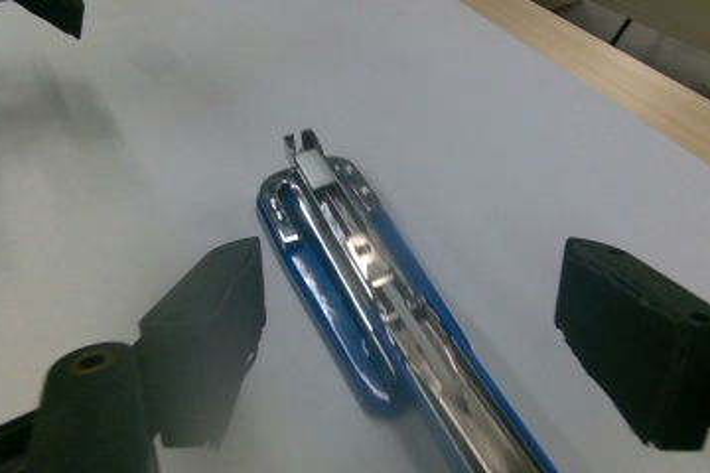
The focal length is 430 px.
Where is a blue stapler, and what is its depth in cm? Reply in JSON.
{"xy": [409, 361], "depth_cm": 14.5}
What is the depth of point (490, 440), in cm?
12.7
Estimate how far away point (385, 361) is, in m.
0.16
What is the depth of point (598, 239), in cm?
21.8
